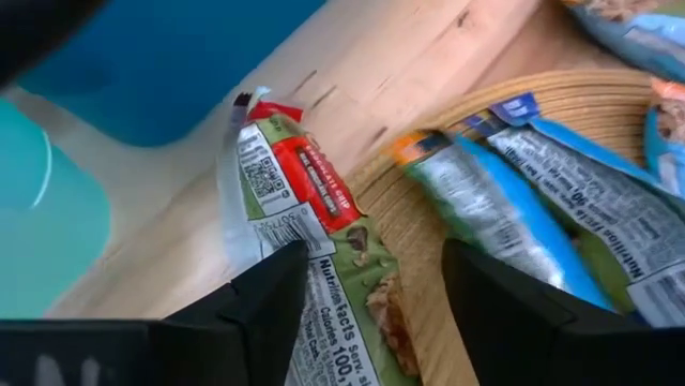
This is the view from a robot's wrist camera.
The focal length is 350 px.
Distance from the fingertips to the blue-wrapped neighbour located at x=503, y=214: 0.041 m.
